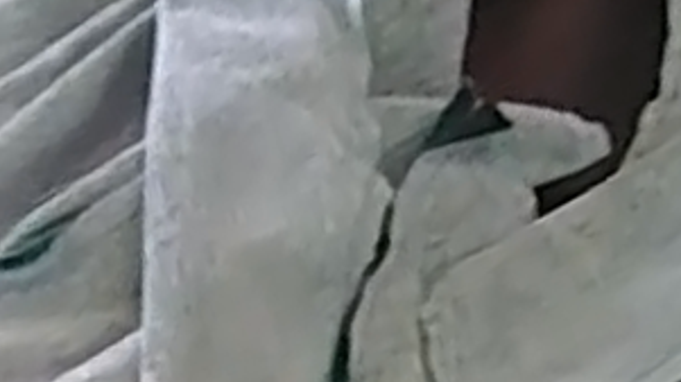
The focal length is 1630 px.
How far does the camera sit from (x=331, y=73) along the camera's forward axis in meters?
0.366

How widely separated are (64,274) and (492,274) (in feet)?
0.323

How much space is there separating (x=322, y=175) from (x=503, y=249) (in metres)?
0.051

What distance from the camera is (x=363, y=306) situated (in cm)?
34.7

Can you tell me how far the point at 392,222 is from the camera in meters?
0.357

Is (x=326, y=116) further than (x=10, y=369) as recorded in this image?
Yes

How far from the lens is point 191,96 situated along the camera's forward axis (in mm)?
352

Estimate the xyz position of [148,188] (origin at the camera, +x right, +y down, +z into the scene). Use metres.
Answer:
(-0.040, 0.000, 0.340)

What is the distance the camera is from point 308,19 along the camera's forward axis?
1.233 feet

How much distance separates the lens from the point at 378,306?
35.0cm

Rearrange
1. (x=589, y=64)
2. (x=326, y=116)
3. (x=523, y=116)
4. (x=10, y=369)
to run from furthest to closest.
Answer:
(x=589, y=64) > (x=523, y=116) > (x=326, y=116) > (x=10, y=369)

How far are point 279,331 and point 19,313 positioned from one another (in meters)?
0.053

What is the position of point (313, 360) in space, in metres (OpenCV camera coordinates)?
(-0.006, 0.035, 0.337)

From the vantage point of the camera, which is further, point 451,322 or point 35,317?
point 451,322

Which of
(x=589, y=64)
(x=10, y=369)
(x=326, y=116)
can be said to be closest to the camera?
(x=10, y=369)

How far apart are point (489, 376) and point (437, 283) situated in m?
0.024

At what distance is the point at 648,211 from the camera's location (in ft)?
1.290

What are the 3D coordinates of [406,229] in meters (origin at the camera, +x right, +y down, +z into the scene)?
(0.014, 0.008, 0.361)

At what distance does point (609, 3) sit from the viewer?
1.656ft

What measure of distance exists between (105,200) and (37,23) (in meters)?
0.084

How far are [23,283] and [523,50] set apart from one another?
0.206 m

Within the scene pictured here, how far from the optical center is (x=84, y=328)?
0.328 meters
